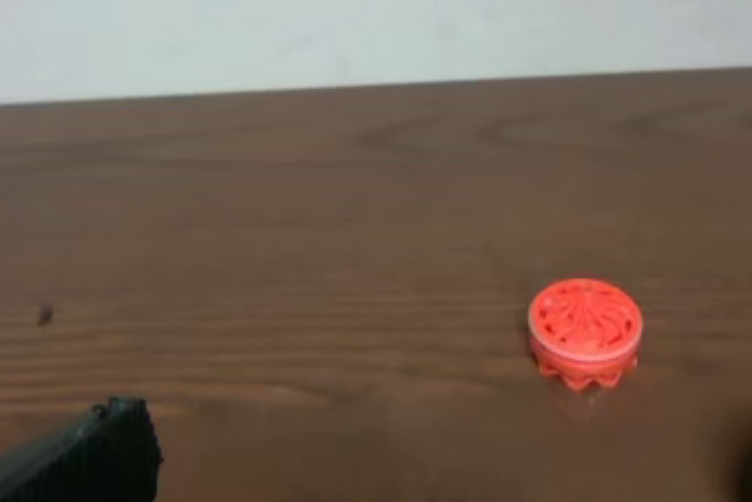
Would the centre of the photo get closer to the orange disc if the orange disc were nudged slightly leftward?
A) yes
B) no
A
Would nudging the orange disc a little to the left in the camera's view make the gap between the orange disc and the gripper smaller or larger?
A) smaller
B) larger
A
